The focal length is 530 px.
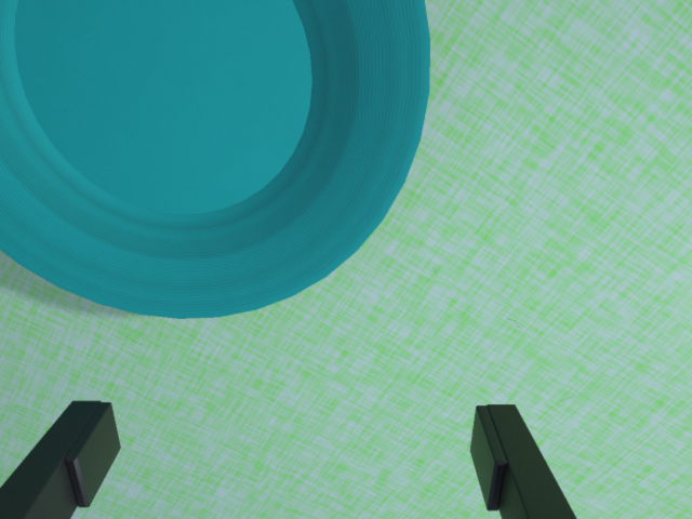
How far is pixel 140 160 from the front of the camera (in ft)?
0.626

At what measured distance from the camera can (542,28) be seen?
0.175m

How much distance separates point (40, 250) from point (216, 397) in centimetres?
9.7

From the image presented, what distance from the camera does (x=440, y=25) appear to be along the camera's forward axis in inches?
6.88

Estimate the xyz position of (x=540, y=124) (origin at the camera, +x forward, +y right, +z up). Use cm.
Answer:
(18.8, 6.9, 4.8)

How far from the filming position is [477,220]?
20.3 centimetres

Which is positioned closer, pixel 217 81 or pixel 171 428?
pixel 217 81

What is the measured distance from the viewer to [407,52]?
164 millimetres

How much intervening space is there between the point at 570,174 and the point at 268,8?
12.1 cm

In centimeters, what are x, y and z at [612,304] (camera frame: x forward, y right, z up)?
(21.9, 11.0, -1.9)

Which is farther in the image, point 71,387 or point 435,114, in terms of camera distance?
point 71,387

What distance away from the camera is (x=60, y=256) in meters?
0.196

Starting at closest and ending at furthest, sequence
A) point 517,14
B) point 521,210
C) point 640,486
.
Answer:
1. point 517,14
2. point 521,210
3. point 640,486

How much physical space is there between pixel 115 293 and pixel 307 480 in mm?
134

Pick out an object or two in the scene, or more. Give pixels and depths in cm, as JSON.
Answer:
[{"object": "plate", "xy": [203, 143], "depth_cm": 18.8}]

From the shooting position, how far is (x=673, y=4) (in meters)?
0.171

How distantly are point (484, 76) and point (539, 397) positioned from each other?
0.144 meters

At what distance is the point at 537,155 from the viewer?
0.632ft
